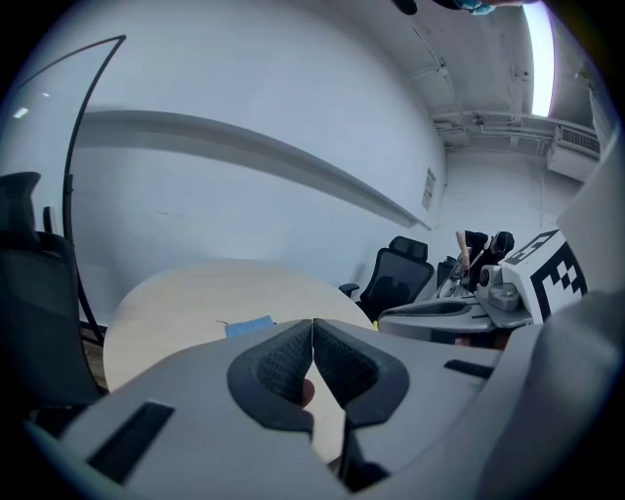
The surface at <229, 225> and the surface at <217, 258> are 0.230 metres apart.
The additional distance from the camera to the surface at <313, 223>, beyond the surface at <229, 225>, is 0.307 metres.
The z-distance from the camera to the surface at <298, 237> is 1.120 metres.
